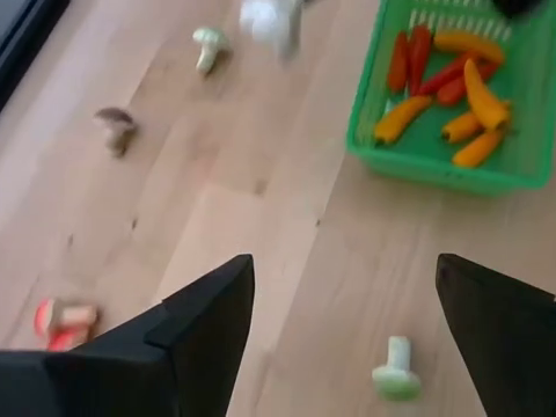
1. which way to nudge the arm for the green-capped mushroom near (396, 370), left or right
Right.
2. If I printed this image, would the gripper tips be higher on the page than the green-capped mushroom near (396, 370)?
Yes.
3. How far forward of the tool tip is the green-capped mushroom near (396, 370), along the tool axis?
7.1 cm.
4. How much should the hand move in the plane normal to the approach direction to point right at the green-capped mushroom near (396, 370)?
3.8 cm right; 10.0 cm down.
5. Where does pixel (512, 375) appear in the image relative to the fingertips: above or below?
Below.
